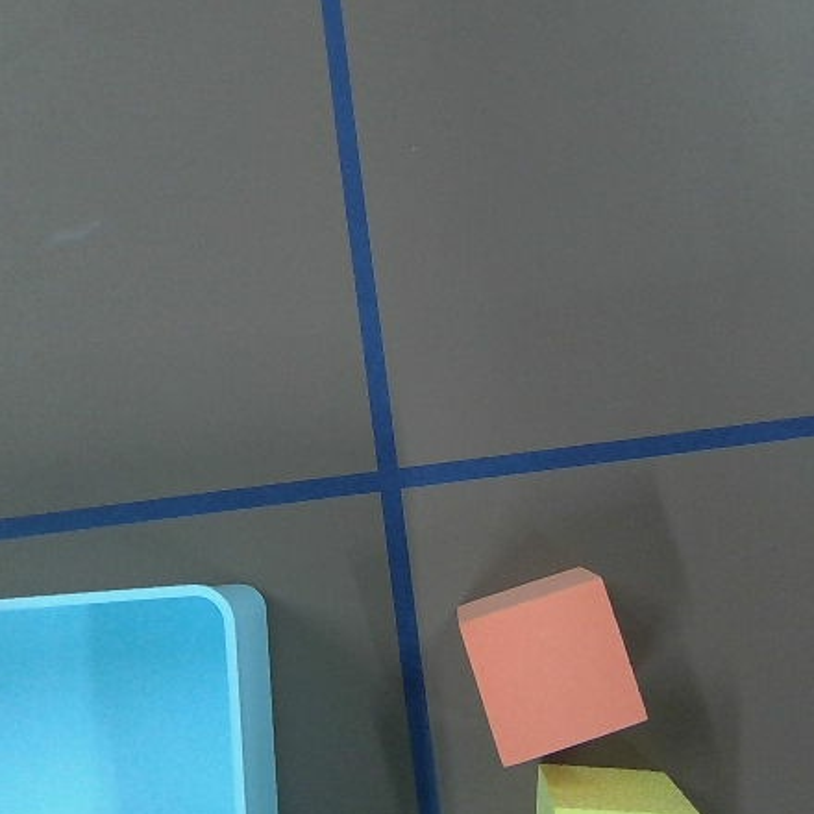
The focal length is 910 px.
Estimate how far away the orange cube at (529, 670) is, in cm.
36.4
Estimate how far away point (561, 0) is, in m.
0.459
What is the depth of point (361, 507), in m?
0.431
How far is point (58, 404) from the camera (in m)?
0.436
